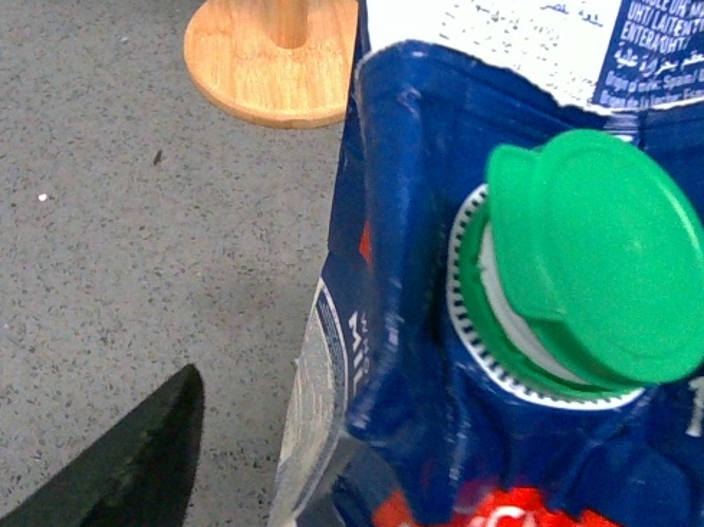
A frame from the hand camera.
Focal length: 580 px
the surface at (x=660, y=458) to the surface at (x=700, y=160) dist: 3.8 cm
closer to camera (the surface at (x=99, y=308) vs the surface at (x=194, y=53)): the surface at (x=99, y=308)
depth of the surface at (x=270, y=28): 36.4 cm
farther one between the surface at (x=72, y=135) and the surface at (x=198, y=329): the surface at (x=72, y=135)
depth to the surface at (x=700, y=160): 7.5 cm
